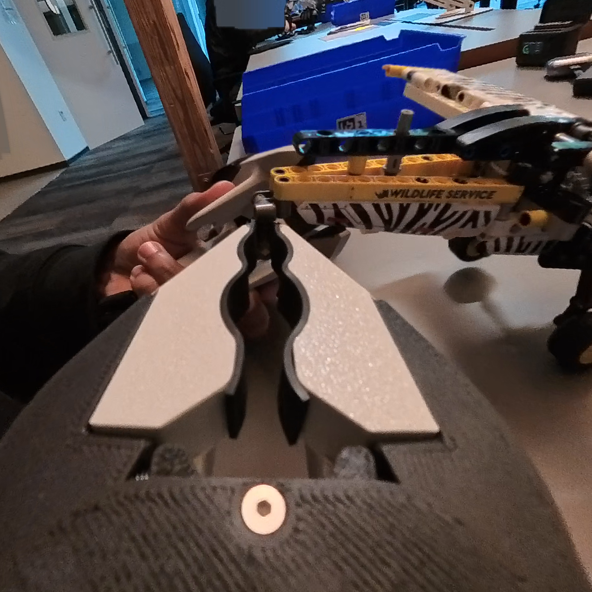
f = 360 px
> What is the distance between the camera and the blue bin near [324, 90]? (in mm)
I'd estimate 438 mm.
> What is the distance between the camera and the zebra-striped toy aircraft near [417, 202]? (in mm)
I'd estimate 156 mm.
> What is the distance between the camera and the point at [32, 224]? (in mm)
I'd estimate 2496 mm.
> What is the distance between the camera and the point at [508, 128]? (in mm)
I'd estimate 146 mm.
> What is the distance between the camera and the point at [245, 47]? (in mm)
I'd estimate 1962 mm.
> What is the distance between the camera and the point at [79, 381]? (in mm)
I'd estimate 71 mm.
